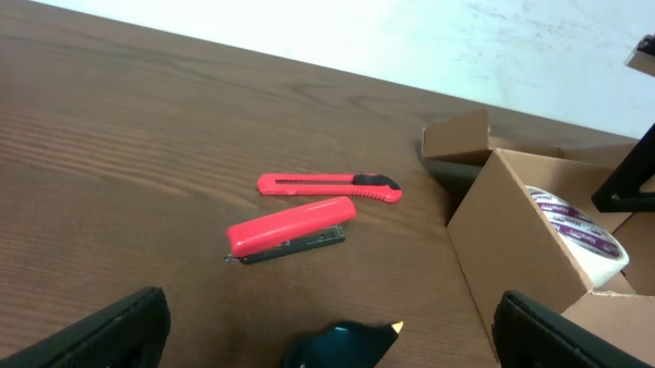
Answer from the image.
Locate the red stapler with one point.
(291, 223)
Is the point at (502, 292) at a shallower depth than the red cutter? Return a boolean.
True
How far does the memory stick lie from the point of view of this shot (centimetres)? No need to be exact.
No memory stick in view.
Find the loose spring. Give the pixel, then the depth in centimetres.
Not in this picture.
